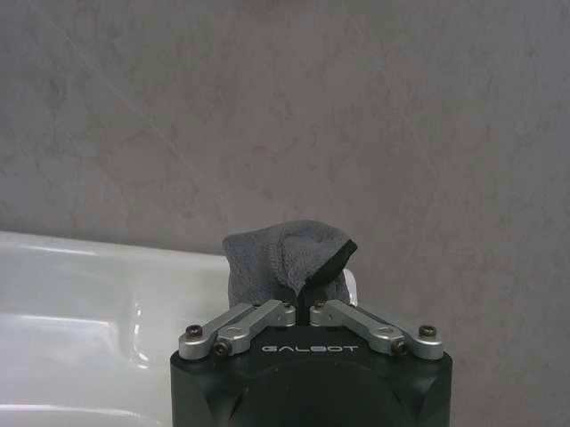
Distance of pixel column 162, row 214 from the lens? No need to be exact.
333 mm
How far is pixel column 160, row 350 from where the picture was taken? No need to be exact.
296 mm
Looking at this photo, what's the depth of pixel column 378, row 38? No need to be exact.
319 mm
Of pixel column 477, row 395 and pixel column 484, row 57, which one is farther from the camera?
Pixel column 477, row 395
